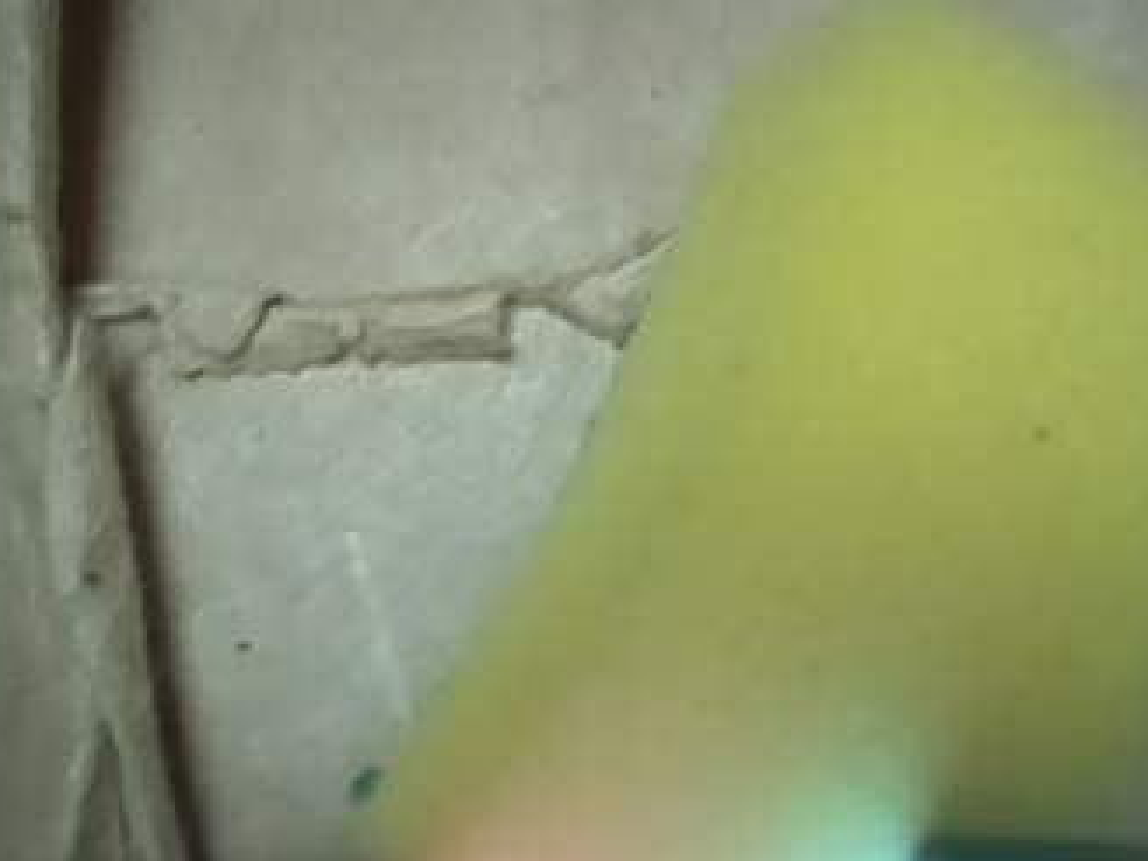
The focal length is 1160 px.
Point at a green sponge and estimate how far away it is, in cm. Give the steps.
Location: (922, 467)
Edge pixels: (561, 505), (1111, 789)
Apparent span = √((1111 - 561)² + (789 - 505)²) = 619 px
Real span ≈ 4.1 cm
Distance from the camera = focal length × real span / apparent span = 1160 × 4.1 / 619 = 7.7 cm
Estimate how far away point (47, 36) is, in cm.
7.1
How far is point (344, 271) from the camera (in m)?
0.076
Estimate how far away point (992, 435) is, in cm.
7.6
